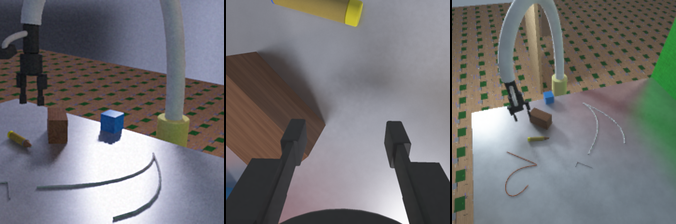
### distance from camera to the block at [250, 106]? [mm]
In this image, the depth of the block at [250, 106] is roughly 158 mm.

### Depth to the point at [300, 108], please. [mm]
The camera is separated from the point at [300, 108] by 202 mm.

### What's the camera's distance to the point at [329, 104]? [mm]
The z-distance from the camera to the point at [329, 104] is 212 mm.

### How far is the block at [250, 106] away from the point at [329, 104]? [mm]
Taking depth into account, the block at [250, 106] and the point at [329, 104] are 76 mm apart.

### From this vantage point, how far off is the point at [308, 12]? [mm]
The distance between the lens and the point at [308, 12] is 175 mm.

